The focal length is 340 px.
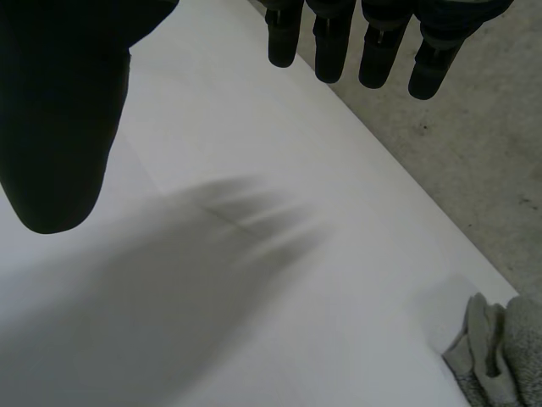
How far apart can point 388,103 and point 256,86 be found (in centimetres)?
32.4

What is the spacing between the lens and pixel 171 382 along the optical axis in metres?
0.148

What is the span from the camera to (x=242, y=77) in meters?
0.427

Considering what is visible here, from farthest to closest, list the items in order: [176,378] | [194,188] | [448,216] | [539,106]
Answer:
1. [448,216]
2. [539,106]
3. [194,188]
4. [176,378]

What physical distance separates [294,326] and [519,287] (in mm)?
559

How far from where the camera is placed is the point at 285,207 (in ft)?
0.958

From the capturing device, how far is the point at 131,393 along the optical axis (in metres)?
0.136

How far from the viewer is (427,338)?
0.292 metres

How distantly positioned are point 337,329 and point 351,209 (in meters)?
0.164

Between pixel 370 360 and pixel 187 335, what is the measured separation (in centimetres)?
13.7

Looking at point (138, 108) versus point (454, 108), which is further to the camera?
point (454, 108)

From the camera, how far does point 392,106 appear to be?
0.639 m

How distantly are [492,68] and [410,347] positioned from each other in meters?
0.499

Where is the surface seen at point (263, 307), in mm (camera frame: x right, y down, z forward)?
(-3, 66, 206)

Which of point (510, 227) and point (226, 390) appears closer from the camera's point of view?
point (226, 390)

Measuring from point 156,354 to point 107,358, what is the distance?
0.021m

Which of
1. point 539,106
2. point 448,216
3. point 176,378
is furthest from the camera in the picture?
point 448,216

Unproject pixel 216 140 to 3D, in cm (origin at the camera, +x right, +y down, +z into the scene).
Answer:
(-4.5, -5.3, 29.3)

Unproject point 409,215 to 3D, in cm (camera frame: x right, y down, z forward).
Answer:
(20.2, 2.2, 47.6)

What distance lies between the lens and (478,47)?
545 millimetres

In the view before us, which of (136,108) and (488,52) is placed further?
(488,52)

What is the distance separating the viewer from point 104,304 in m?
0.152

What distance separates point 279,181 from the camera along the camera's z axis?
31.4 centimetres
